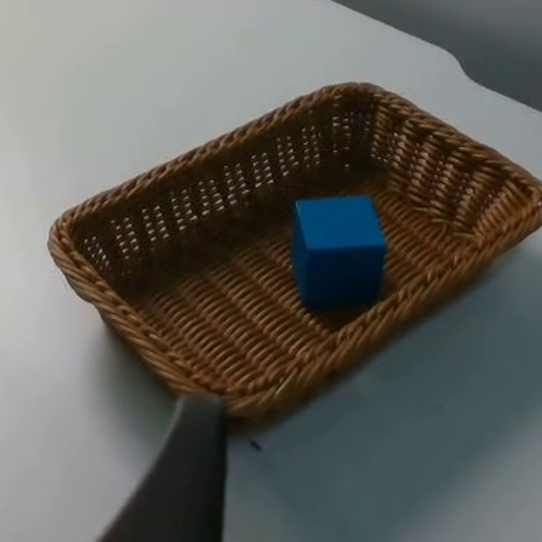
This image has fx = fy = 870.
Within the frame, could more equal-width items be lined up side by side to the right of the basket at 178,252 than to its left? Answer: Yes
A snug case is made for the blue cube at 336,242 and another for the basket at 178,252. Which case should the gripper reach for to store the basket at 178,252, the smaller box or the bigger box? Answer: The bigger box
